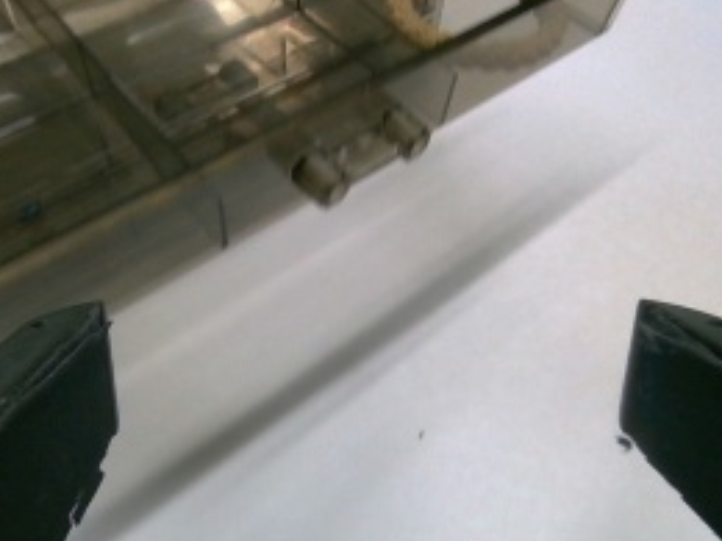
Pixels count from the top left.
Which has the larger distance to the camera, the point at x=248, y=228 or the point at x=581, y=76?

Probably the point at x=581, y=76.

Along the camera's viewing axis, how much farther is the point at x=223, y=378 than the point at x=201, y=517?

That's about 2.6 cm.

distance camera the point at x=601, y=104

Roughly 29.4 cm.

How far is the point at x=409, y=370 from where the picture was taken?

The camera is 20.1 cm from the point at x=409, y=370.

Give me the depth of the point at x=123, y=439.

Its depth is about 17.6 cm.

